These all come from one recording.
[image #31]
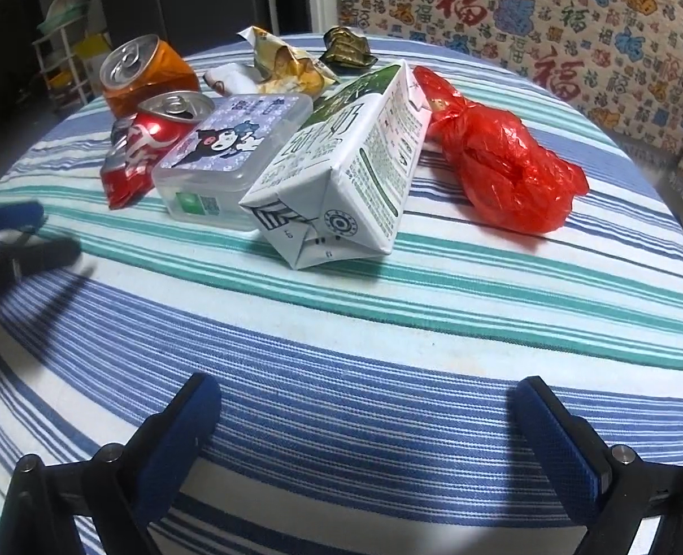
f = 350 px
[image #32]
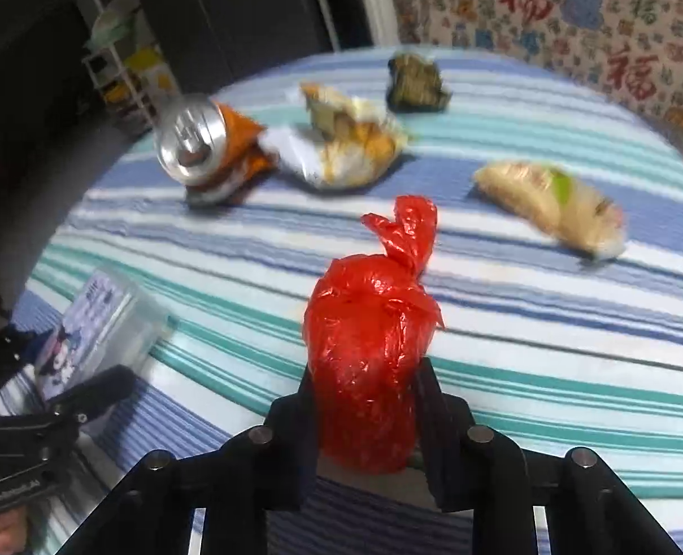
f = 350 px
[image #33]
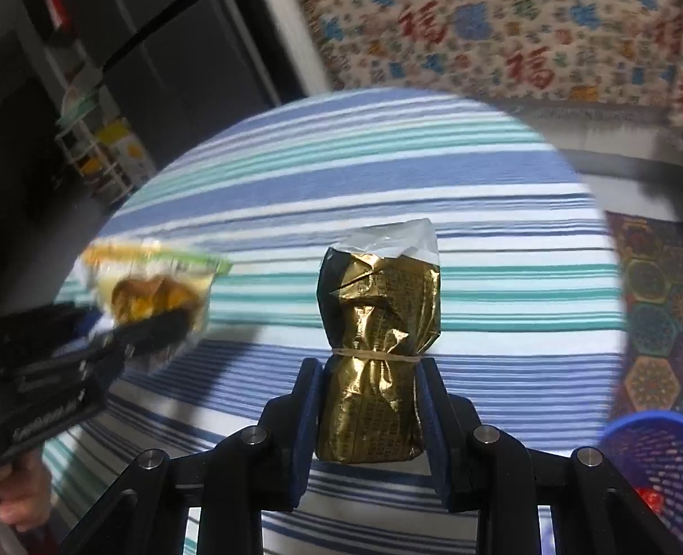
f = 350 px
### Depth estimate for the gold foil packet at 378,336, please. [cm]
11.4 centimeters.

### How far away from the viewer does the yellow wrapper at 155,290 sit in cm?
15.8 centimeters.

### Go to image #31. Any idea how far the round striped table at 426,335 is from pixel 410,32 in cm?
79.7 centimeters.

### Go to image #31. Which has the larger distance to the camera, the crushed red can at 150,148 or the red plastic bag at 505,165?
The crushed red can.

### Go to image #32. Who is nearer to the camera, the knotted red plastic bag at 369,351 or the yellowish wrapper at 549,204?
The knotted red plastic bag.

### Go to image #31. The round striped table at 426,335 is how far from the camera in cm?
12.0 centimeters.

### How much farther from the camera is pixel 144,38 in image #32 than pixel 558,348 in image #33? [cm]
105.2 centimeters.

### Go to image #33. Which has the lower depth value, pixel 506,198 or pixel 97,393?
Pixel 97,393.

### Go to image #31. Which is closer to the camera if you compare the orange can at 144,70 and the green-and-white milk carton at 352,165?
The green-and-white milk carton.

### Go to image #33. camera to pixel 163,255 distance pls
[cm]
16.2 centimeters.

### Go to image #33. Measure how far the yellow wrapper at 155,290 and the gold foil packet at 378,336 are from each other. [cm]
11.6 centimeters.

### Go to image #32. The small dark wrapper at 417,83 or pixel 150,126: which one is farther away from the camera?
Pixel 150,126.

